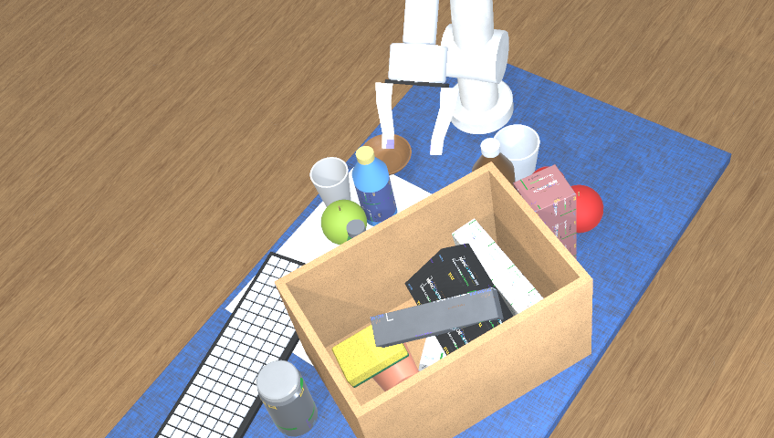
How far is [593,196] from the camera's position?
1709 mm

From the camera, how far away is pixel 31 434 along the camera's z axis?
2598 millimetres

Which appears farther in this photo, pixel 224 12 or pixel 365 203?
pixel 224 12

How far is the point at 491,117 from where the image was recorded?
1.886m

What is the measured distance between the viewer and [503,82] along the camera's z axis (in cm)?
193.1

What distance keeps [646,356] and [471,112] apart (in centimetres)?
90.6

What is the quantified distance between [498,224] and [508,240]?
0.102 ft

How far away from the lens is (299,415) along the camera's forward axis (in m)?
1.561

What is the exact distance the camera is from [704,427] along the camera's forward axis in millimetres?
2350

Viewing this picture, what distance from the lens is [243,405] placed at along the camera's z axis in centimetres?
163.9

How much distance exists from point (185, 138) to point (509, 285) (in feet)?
5.918

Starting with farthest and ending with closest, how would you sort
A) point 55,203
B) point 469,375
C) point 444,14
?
1. point 444,14
2. point 55,203
3. point 469,375

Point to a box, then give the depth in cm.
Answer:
[498,267], 154.2 cm

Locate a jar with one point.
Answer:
[287,398]

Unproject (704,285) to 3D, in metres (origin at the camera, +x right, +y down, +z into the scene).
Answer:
(0.785, 0.164, 2.561)

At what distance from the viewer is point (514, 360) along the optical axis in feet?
4.909

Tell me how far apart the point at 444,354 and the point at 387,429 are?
183mm

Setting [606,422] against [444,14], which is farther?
[444,14]

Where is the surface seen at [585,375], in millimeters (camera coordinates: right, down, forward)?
(308, 243, 1606)
